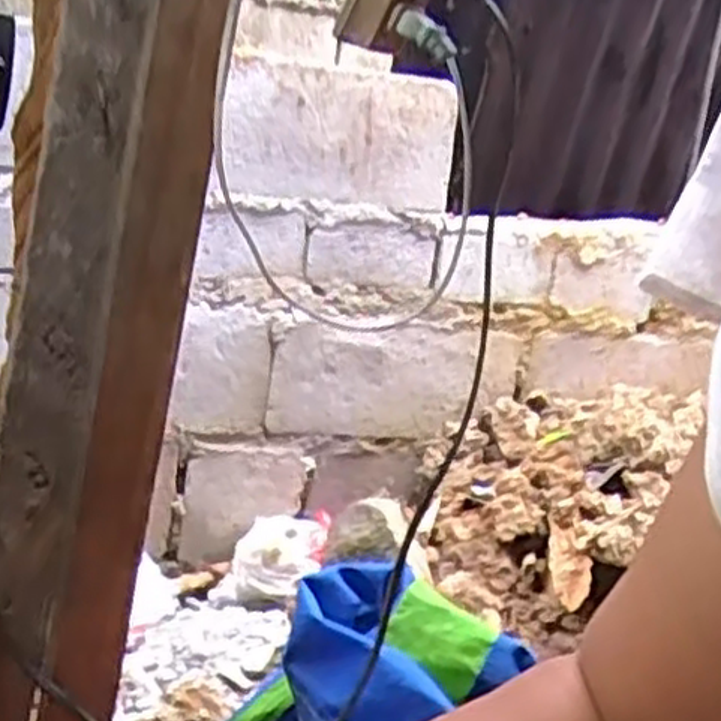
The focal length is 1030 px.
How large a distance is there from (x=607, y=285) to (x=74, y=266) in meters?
1.231

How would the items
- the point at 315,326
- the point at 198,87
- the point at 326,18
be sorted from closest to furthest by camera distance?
the point at 198,87
the point at 315,326
the point at 326,18

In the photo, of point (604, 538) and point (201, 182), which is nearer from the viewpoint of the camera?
point (201, 182)

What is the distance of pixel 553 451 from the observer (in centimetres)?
150.7

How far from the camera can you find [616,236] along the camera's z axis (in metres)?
1.641

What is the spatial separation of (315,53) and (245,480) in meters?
1.038

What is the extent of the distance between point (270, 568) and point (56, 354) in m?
0.953

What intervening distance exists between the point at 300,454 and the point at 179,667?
385 millimetres

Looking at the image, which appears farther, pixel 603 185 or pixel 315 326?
pixel 603 185

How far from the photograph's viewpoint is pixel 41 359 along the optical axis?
55.6 centimetres

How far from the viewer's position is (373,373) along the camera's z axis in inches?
61.77

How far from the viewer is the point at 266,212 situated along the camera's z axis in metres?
1.460

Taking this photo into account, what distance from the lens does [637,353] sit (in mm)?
1685

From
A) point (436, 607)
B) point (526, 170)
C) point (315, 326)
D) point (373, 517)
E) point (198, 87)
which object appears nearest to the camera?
point (198, 87)

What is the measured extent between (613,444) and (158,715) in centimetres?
68.3

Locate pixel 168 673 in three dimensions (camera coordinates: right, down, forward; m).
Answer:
(-0.233, 0.381, 1.276)

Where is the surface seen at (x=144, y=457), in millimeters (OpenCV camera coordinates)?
(-112, 51, 544)

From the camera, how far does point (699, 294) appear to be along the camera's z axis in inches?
45.55

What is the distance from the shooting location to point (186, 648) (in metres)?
1.318

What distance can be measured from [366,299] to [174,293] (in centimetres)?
101.8

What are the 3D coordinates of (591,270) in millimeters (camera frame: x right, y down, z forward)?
(366, -143, 1629)

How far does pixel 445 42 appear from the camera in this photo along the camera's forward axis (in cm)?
51.8

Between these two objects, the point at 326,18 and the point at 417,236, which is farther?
the point at 326,18
